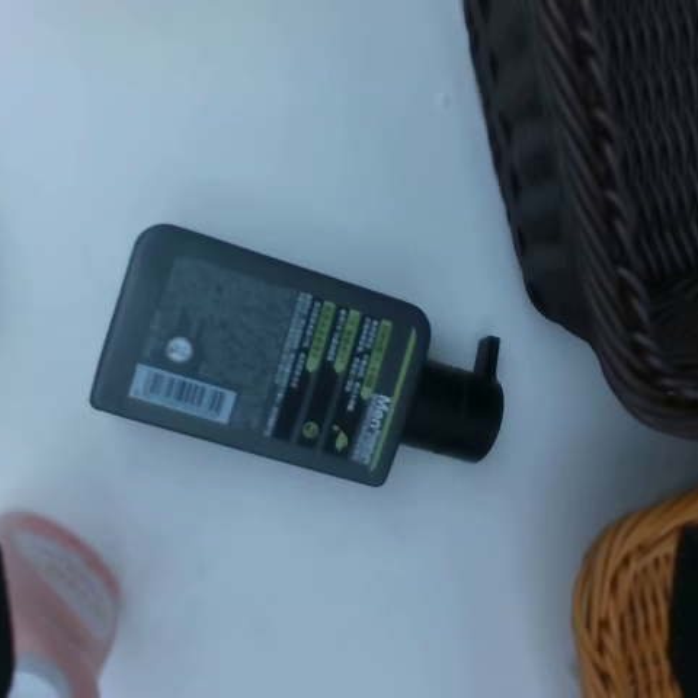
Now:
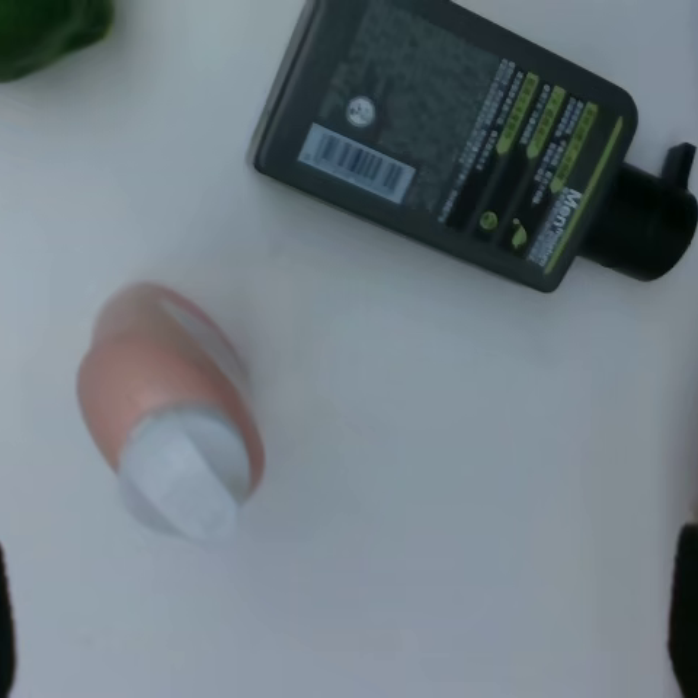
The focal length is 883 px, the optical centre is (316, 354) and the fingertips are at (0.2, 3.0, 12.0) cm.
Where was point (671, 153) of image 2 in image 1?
[480, 346]
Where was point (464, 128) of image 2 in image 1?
[274, 353]
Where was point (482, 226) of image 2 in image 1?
[305, 435]
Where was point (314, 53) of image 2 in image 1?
[132, 306]
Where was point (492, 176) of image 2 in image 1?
[306, 391]
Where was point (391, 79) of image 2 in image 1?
[203, 320]
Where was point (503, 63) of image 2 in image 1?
[301, 295]
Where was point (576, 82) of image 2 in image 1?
[369, 304]
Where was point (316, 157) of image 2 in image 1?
[144, 392]
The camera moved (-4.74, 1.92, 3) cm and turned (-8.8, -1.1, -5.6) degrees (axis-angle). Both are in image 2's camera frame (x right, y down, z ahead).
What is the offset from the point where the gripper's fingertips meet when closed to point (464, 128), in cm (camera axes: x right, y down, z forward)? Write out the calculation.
Match in image 1: (274, 353)
Lens distortion: small
Corrected for the turn = (274, 353) rotated by (8.8, 1.1, 5.6) degrees = (298, 213)
Parallax in x = 298 - 464 = -166 px
Pixels from centre = 298 - 316 = -18 px
Depth = (focal length × move right - pixels from centre × move ahead) / parallax = (883 × (-4.74) - (-18) × 3) / (-166) = (-4185.42 - (-54)) / (-166) = -4131.42 / (-166) = 24.9 cm
Right of the camera = (x - centre x) × depth / focal length = (464 - 316) × 24.9 / 883 = 4.2 cm
Down from the camera = (y - centre y) × depth / focal length = (128 - 354) × 24.9 / 883 = -6.4 cm
Offset = (right, down, depth) - fingertips = (4.2, -6.4, 24.9) - (0.2, 3.0, 12.0) = (4.0, -9.4, 12.9) cm
Between the fingers? no
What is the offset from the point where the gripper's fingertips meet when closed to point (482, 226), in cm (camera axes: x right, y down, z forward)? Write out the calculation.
Match in image 1: (305, 435)
Lens distortion: small
Corrected for the turn = (305, 435) rotated by (8.8, 1.1, 5.6) degrees = (321, 299)
Parallax in x = 321 - 482 = -161 px
Pixels from centre = 321 - 316 = 5 px
Depth = (focal length × move right - pixels from centre × move ahead) / parallax = (883 × (-4.74) - 5 × 3) / (-161) = (-4185.42 - 15) / (-161) = -4200.42 / (-161) = 26.1 cm
Right of the camera = (x - centre x) × depth / focal length = (482 - 316) × 26.1 / 883 = 4.9 cm
Down from the camera = (y - centre y) × depth / focal length = (226 - 354) × 26.1 / 883 = -3.8 cm
Offset = (right, down, depth) - fingertips = (4.9, -3.8, 26.1) - (0.2, 3.0, 12.0) = (4.7, -6.8, 14.1) cm
Between the fingers? no
